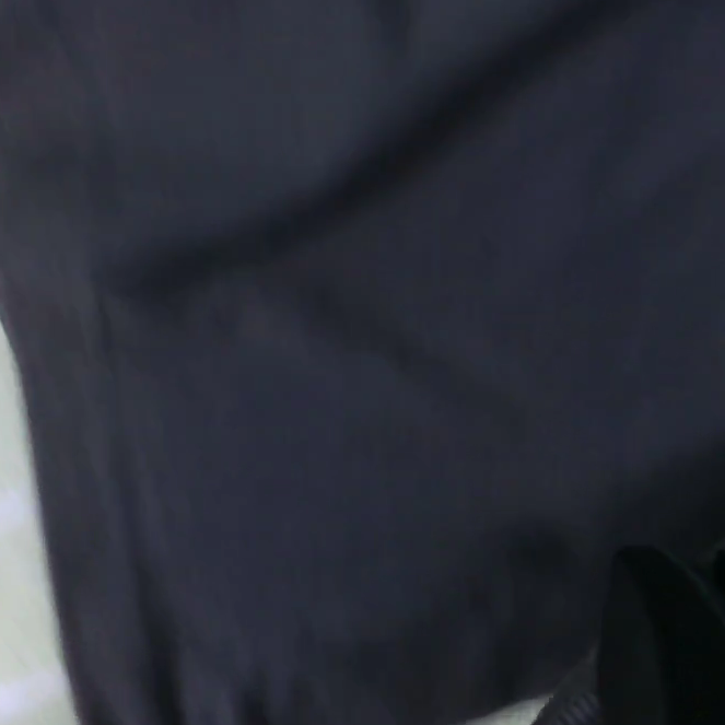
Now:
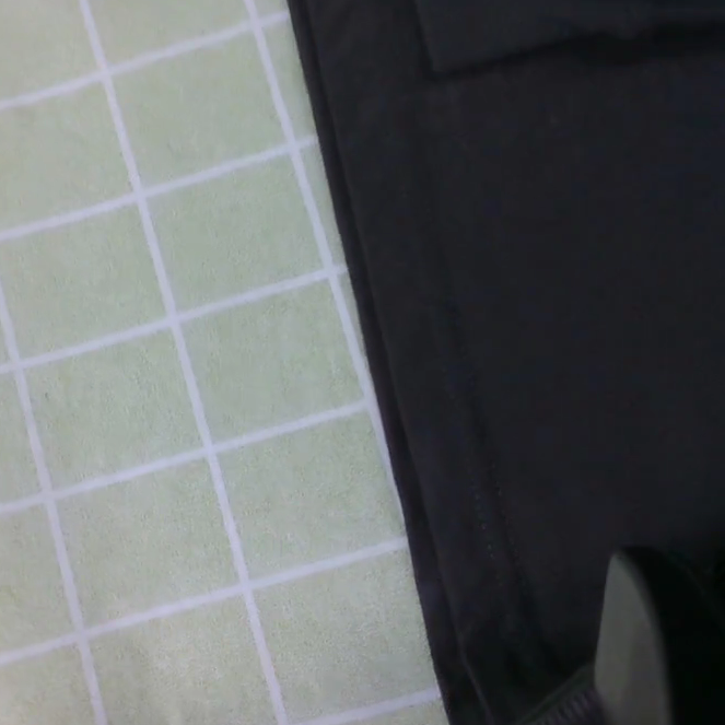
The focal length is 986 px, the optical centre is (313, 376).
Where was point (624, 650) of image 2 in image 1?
on the gripper
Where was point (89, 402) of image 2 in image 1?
out of view
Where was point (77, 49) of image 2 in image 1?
out of view
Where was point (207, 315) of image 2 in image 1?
out of view
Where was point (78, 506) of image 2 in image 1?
out of view
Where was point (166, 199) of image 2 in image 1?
out of view
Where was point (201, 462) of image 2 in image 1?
out of view
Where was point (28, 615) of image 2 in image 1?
out of view
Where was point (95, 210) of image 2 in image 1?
out of view
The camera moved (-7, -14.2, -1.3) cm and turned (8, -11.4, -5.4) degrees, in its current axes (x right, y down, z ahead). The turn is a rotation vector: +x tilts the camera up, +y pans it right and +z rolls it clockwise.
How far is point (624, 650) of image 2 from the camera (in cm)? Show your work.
Match in image 1: it moves with the camera, so can't triangulate
Depth by eye ≈ 10.8 cm
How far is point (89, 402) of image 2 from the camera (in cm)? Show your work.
Match in image 1: out of view, so can't triangulate
Depth by eye ≈ 28.7 cm
